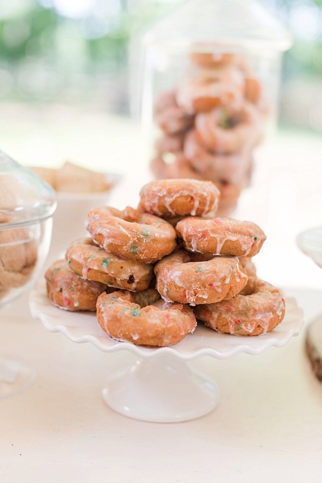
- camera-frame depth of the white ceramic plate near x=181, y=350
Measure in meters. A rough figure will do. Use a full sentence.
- The distance between the lens and the white ceramic plate near x=181, y=350 is 0.67 metres.
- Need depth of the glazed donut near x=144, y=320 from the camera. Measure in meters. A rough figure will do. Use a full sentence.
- From where the picture was taken, the glazed donut near x=144, y=320 is about 0.67 metres away.
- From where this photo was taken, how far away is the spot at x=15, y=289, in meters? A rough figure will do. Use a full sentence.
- The estimated depth of the spot at x=15, y=289 from the camera is 0.80 metres.
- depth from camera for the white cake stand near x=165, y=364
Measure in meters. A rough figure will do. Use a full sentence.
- From the viewpoint of this photo, the white cake stand near x=165, y=364 is 0.76 metres away.
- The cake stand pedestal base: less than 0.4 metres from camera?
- Nope
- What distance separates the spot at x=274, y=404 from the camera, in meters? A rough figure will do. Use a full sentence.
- In camera coordinates, the spot at x=274, y=404 has a depth of 0.76 metres.
